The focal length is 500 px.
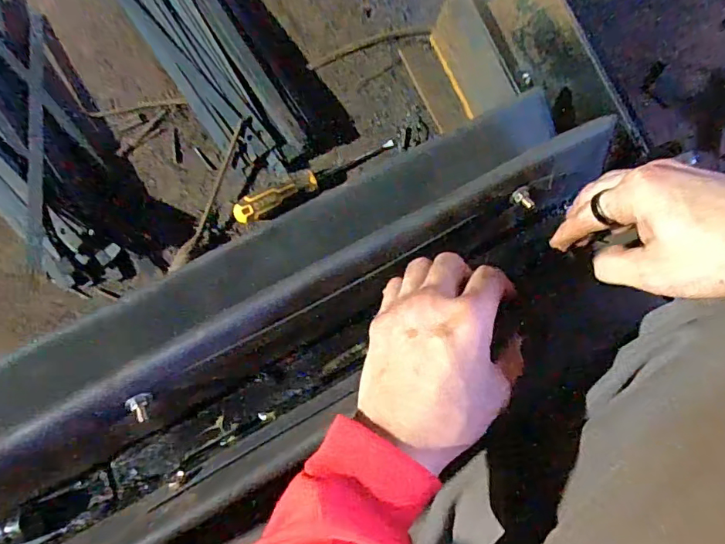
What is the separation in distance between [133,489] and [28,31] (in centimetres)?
57.0

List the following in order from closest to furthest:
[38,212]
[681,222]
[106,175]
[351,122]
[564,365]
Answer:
[681,222], [564,365], [38,212], [106,175], [351,122]

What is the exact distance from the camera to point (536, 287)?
0.391 m

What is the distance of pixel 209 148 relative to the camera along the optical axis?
61.9 centimetres

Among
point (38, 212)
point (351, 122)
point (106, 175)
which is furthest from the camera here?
point (351, 122)

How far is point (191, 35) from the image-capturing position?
615 millimetres

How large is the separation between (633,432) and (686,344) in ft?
0.187

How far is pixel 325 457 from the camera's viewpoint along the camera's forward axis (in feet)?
0.814

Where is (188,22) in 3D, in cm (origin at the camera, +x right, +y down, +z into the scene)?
(-21.5, -30.8, 61.5)

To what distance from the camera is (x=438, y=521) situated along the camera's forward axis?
0.422 metres

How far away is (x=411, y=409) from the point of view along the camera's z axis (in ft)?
0.817

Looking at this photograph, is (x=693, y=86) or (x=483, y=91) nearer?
(x=483, y=91)

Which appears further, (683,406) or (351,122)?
(351,122)

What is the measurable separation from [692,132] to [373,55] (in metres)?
0.460

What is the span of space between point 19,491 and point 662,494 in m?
0.373

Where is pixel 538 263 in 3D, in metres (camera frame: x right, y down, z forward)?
(0.138, -0.007, 0.390)

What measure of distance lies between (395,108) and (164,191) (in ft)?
1.034

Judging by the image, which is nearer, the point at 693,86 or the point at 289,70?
the point at 289,70

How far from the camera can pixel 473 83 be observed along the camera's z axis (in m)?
0.626

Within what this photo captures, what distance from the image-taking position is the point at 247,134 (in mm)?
610

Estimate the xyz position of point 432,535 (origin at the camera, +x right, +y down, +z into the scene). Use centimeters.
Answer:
(6.0, 22.4, 42.2)

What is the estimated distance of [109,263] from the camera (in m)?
0.569

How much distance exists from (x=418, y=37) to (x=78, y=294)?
1.764ft
